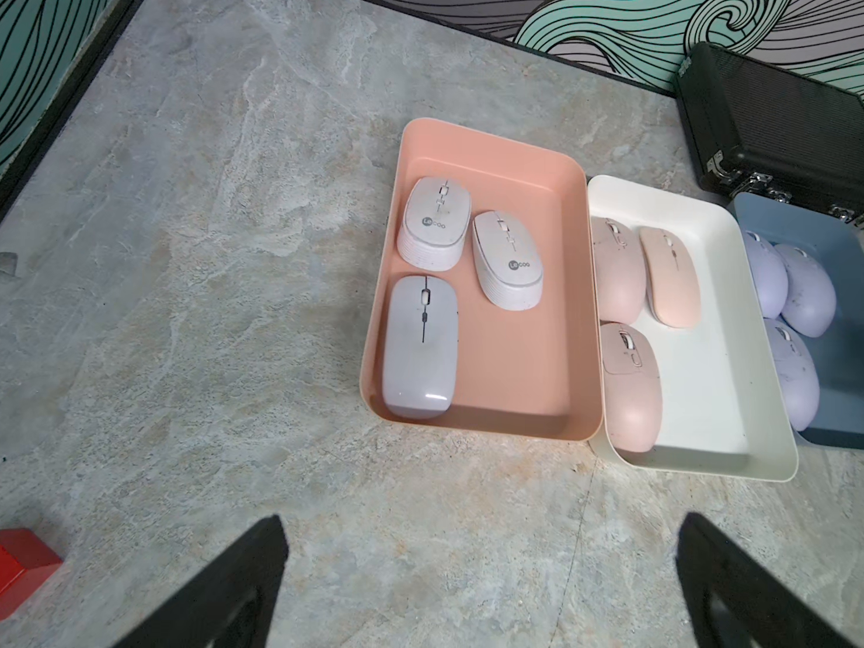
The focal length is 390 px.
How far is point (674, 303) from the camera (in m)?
0.391
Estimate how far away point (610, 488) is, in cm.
32.0
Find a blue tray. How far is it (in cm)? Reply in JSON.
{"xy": [859, 354], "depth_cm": 44.5}
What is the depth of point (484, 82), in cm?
46.6
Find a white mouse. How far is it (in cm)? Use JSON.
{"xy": [419, 352], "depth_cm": 29.7}
